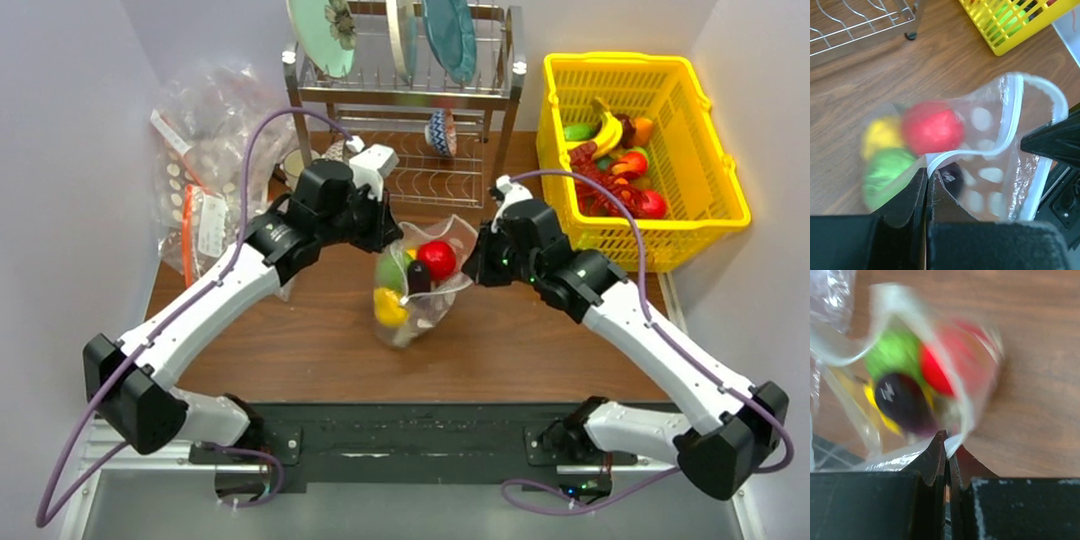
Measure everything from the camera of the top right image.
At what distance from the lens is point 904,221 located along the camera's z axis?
2.57 inches

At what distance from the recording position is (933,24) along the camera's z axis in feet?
1.49

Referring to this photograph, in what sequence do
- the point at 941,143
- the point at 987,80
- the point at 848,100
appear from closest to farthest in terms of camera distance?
the point at 941,143 < the point at 848,100 < the point at 987,80

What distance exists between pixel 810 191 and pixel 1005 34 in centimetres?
43.8

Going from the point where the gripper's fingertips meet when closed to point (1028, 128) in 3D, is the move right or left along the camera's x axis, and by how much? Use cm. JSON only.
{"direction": "right", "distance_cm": 9.2}

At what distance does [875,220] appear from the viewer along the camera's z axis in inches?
1.41

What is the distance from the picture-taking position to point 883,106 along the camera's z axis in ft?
1.28

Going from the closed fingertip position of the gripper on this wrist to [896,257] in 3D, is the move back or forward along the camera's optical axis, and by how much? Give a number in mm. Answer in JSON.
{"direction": "back", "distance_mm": 95}

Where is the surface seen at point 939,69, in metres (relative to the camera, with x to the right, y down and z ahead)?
(-0.012, -0.131, 0.442)

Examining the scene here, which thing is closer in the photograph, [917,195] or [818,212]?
[917,195]

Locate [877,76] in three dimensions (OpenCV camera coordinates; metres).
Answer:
(-0.123, -0.105, 0.395)

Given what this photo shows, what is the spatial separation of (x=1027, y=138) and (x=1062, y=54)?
19.03 inches

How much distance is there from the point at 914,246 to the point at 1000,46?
467mm

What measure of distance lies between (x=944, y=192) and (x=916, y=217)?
1.07 inches

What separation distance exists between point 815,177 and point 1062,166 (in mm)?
512

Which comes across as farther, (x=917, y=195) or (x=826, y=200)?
(x=826, y=200)

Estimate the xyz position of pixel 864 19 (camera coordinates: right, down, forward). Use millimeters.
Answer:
(-149, -212, 400)

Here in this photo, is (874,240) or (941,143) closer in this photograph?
(874,240)

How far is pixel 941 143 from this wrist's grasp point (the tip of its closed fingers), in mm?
111

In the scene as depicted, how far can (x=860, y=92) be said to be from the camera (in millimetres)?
380

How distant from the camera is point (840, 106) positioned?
36.5cm

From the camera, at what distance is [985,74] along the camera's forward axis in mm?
481

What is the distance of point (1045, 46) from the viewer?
56.1cm

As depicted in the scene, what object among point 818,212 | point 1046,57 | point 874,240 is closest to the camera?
point 874,240

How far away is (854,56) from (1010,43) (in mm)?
298

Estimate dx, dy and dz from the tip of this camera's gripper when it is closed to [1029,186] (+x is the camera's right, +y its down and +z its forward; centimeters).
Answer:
(9.1, 2.4, 6.2)

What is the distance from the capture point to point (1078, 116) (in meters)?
0.18
